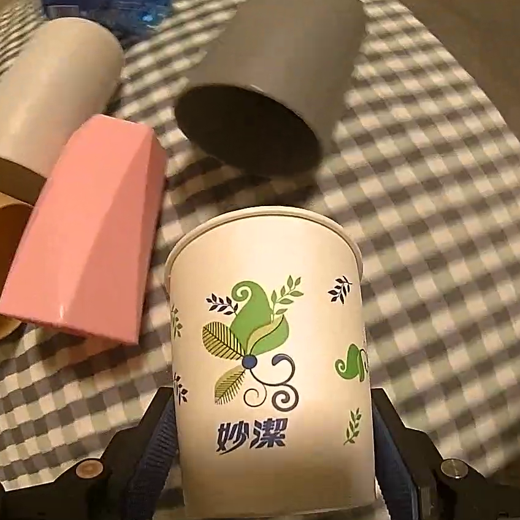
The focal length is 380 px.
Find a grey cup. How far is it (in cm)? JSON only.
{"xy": [278, 65], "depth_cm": 12.3}
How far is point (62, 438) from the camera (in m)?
0.169
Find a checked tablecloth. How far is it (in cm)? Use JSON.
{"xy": [438, 224], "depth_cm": 17.2}
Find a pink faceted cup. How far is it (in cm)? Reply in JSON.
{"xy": [94, 230], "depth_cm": 13.1}
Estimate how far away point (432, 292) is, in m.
0.167
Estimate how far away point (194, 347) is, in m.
0.095
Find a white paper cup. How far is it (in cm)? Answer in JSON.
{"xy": [269, 359], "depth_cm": 8.8}
